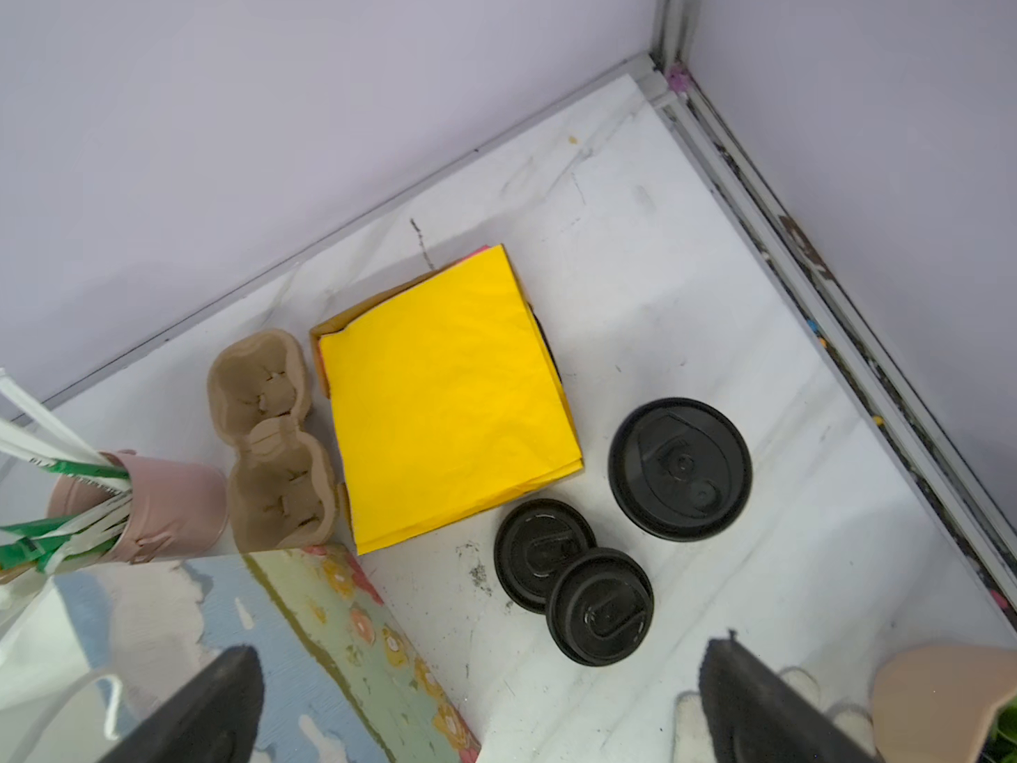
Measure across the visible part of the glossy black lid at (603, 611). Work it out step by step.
Physical span ≈ 8.0 cm
Edge pixels: (563, 571), (638, 646)
Span in the image = √((638 - 563)² + (646 - 571)²) = 106 px
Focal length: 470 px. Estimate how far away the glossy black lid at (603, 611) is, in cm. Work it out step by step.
Distance from the camera = focal length × physical span / span in the image = 470 × 8.0 / 106 = 35.5 cm
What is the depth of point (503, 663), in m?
0.409
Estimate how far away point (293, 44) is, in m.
0.378
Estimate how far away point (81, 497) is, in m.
0.436
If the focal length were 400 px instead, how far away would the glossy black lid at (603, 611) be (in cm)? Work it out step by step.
Distance from the camera = focal length × physical span / span in the image = 400 × 8.0 / 106 = 30.2 cm
